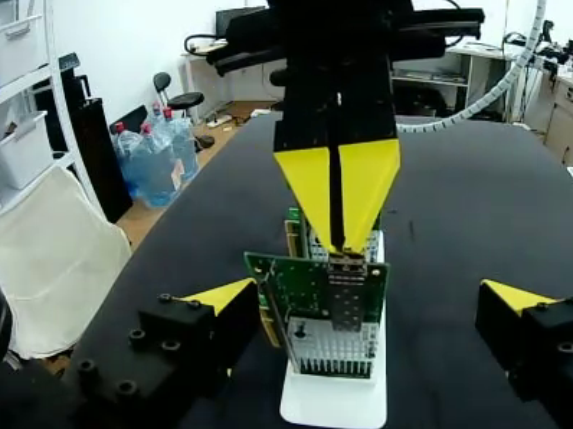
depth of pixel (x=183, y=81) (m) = 2.61
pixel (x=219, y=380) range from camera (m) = 0.09
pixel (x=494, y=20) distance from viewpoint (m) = 1.90
